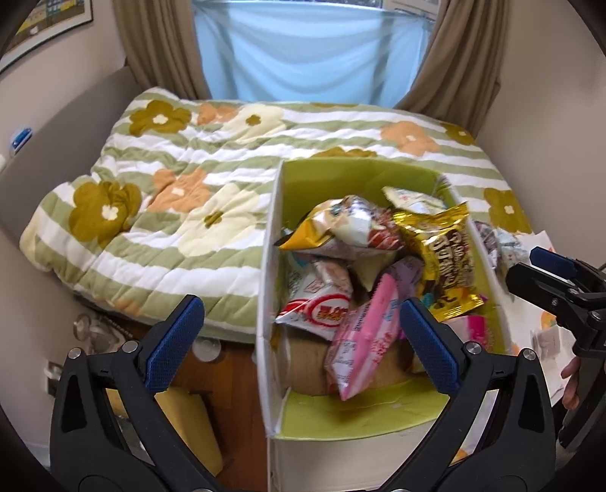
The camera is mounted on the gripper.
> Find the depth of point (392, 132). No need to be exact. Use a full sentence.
Seen from the camera, point (392, 132) lies at a depth of 0.90 meters.
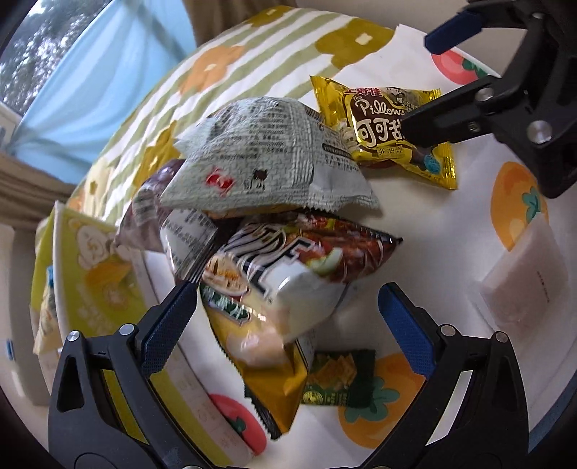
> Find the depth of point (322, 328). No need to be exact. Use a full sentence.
Seen from the camera, point (322, 328) lies at a depth of 0.14 meters.
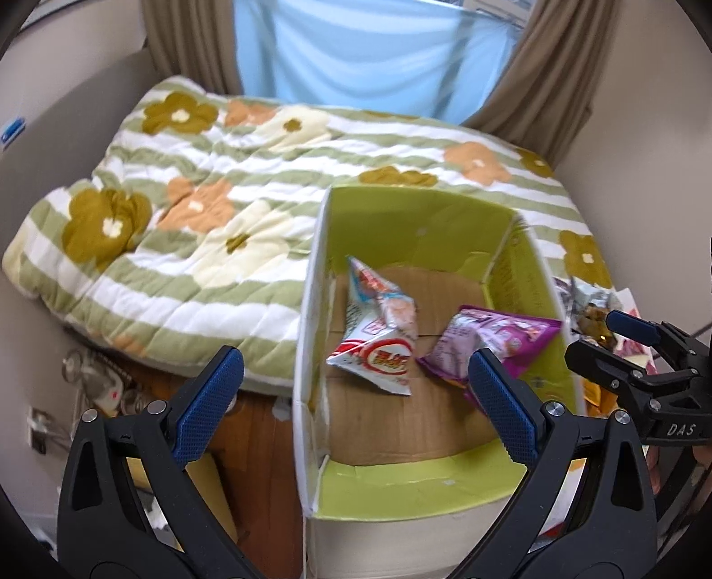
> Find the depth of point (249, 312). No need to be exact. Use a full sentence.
Seen from the camera, point (249, 312) lies at a depth of 0.50 meters.
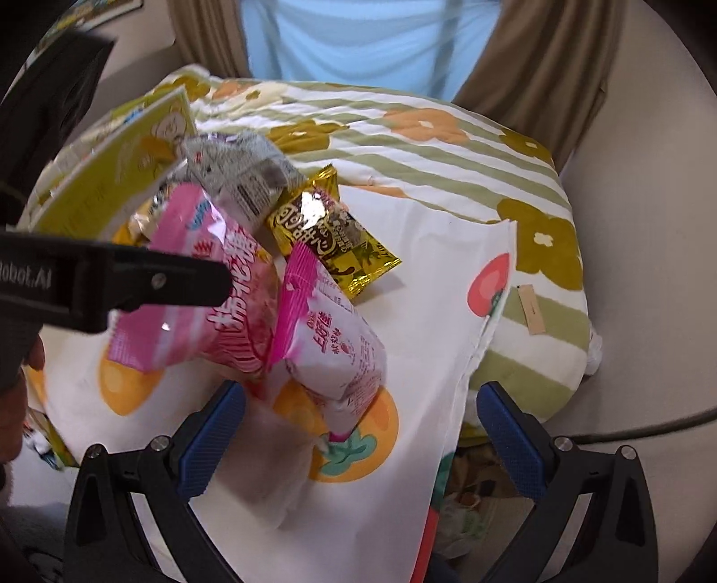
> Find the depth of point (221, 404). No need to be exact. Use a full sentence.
Seen from the camera, point (221, 404) lies at a depth of 0.09 meters.
